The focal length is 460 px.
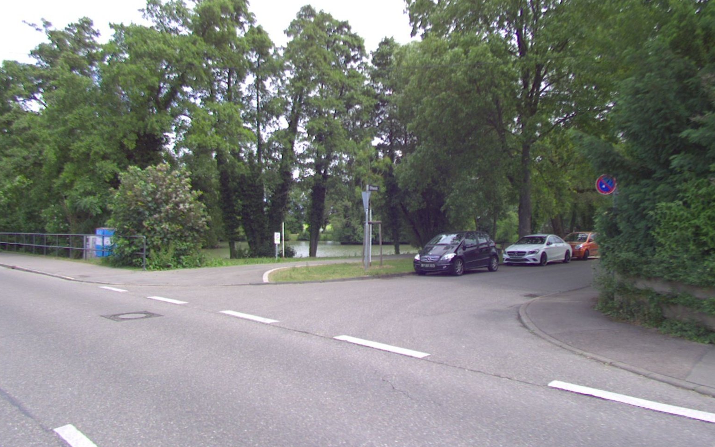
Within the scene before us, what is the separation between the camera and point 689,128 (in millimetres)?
6866

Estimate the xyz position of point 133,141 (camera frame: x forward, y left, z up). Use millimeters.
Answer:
(21770, 10632, 3761)

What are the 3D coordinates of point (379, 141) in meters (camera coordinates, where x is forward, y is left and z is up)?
(41.35, -1.96, 7.17)

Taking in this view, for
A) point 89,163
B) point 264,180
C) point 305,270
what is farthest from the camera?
point 264,180

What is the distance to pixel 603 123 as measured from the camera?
22.9m

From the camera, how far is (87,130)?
22.4m

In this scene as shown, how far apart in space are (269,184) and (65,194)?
36.9ft

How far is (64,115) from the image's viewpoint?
2417 cm

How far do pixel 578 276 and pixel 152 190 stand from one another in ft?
51.6

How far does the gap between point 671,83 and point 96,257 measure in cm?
2147

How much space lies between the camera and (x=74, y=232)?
22.8 meters

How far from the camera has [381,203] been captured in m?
45.7

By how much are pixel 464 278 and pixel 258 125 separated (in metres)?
23.3

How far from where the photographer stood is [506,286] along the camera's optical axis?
13.3 m

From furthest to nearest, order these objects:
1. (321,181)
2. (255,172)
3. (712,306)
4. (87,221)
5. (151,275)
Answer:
(321,181) > (255,172) > (87,221) > (151,275) > (712,306)

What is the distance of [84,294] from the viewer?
35.1 ft

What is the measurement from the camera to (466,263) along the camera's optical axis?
652 inches

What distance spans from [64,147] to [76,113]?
7.92 ft

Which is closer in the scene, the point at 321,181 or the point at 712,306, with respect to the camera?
the point at 712,306

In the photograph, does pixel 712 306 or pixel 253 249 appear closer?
pixel 712 306

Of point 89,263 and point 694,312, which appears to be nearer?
point 694,312

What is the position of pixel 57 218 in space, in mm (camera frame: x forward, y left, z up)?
(23712, 15438, 249)

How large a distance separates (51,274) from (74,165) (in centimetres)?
908
